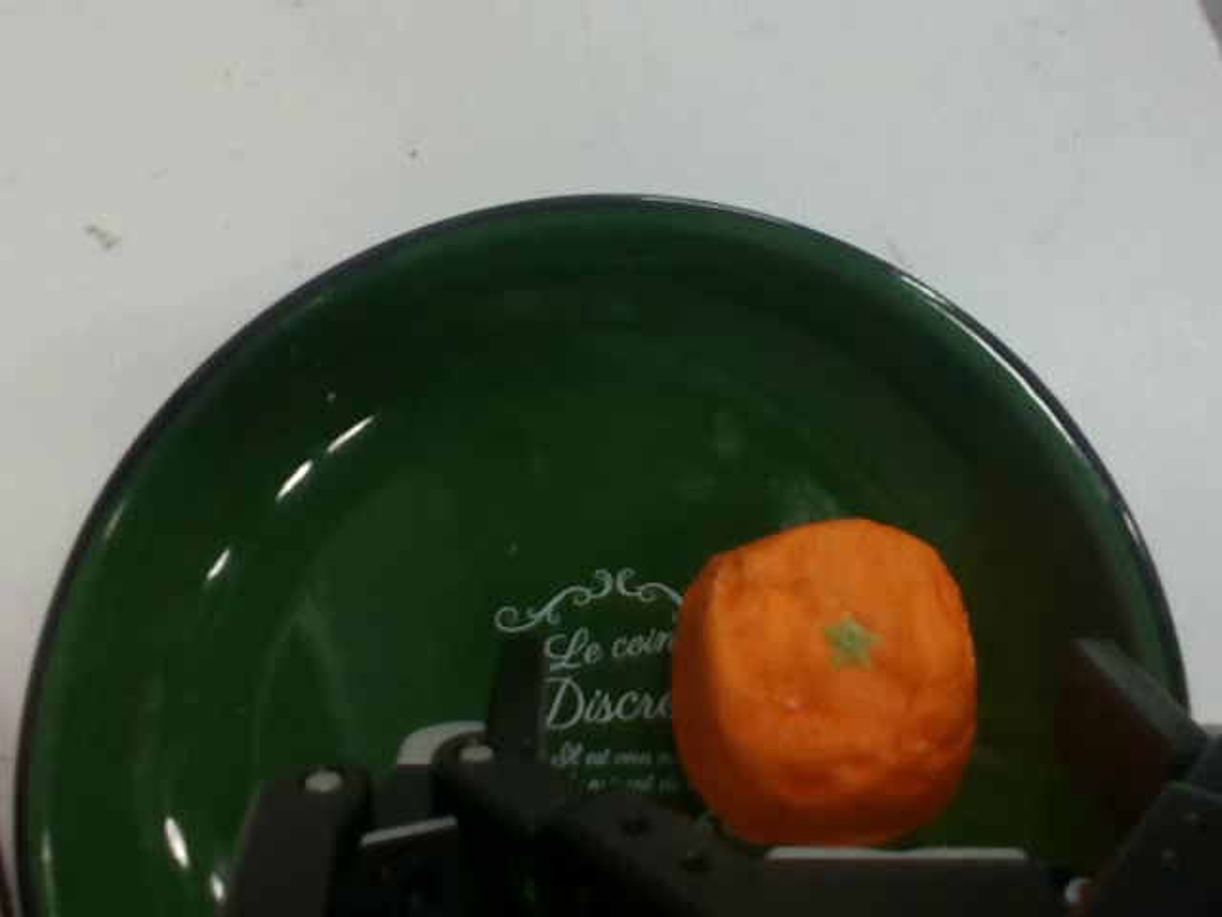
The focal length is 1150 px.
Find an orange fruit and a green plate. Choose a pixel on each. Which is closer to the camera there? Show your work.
Orange fruit: at (825, 677), depth ≈ 21.3 cm
Green plate: at (382, 575), depth ≈ 26.3 cm
Comparison: 21.3 < 26.3
Closer: orange fruit
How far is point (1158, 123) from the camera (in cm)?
29.1
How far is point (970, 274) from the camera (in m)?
0.281
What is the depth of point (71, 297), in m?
0.298
